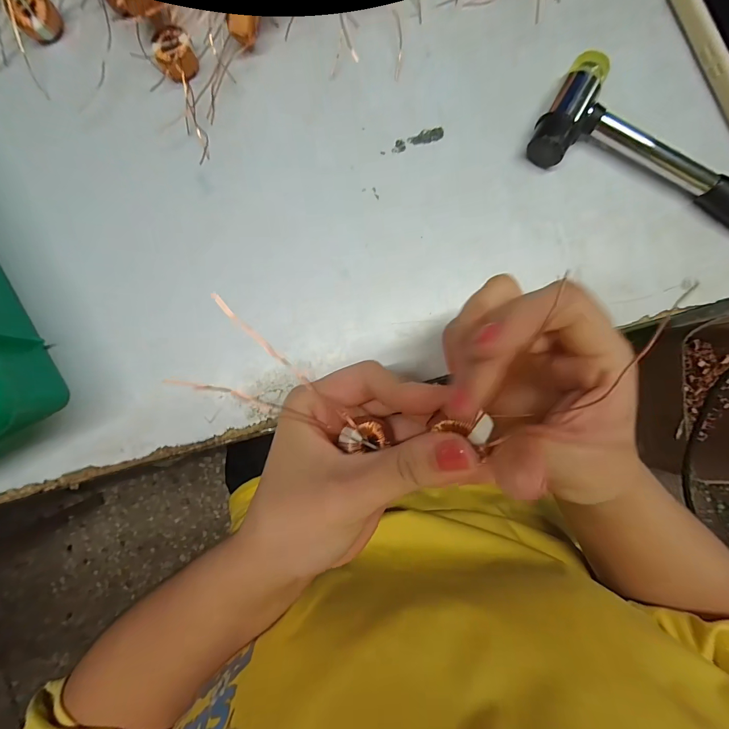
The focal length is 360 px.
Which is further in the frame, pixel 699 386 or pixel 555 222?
pixel 699 386

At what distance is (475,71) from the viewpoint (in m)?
0.23

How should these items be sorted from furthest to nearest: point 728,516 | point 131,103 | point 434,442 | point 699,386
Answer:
point 728,516, point 699,386, point 131,103, point 434,442

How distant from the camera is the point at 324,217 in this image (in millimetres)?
228

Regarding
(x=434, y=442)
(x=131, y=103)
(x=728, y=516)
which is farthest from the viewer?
(x=728, y=516)

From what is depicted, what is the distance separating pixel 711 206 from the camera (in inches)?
8.37

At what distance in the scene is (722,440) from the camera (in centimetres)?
83.1

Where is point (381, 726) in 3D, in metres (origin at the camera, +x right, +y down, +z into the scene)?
(0.007, 0.155, 0.153)

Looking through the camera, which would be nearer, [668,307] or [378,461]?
[378,461]

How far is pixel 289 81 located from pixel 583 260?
217 mm

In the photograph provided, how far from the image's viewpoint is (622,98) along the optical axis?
0.726ft

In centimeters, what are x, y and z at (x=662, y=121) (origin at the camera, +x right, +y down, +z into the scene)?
(18.4, -15.1, 22.1)

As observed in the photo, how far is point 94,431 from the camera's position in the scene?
0.727 feet

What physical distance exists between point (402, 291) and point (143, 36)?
8.73 inches

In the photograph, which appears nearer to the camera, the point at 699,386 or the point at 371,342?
the point at 371,342

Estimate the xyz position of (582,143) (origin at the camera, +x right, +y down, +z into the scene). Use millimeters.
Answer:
(137, -138, 224)

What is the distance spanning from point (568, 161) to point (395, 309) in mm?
142

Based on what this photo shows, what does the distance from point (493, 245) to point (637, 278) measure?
9.0 cm

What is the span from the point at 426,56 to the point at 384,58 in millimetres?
27

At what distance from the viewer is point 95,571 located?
91.7 centimetres

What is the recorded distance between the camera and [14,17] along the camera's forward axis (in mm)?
212

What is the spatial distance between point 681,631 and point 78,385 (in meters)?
0.39

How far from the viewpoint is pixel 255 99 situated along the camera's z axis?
22.5cm
